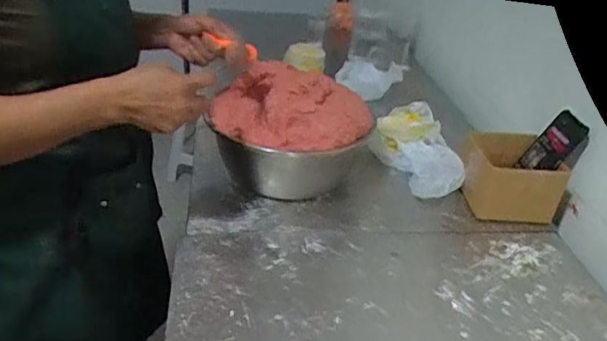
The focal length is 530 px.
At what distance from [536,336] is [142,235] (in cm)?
55.5

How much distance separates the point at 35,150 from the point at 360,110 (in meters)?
0.43

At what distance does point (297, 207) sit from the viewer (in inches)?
32.71

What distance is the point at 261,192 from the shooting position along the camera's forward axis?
0.84 m

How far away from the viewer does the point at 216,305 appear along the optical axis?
667 mm

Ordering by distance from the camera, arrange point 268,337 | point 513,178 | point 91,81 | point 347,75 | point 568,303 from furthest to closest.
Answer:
point 347,75
point 513,178
point 568,303
point 268,337
point 91,81

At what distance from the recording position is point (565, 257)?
31.31 inches

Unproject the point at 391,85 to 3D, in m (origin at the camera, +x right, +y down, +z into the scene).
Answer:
(0.190, -0.183, 1.154)

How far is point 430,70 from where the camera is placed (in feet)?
3.81

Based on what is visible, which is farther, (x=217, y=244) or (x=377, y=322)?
(x=217, y=244)

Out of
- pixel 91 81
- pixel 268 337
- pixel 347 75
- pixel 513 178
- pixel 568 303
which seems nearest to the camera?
pixel 91 81

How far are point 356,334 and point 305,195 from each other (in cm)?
27.3

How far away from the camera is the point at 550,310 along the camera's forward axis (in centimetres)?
71.0

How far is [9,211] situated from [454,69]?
867mm

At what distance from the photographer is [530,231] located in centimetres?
84.0

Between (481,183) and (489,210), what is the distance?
0.143 ft

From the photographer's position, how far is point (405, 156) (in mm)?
936

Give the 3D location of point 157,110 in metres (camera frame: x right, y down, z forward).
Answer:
(-0.170, -0.070, 0.621)

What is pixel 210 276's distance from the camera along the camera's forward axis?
27.53 inches

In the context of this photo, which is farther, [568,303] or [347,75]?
[347,75]

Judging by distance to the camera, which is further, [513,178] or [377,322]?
[513,178]

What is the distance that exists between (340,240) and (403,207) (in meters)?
0.15

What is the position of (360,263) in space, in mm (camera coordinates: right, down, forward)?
(80, 130, 747)
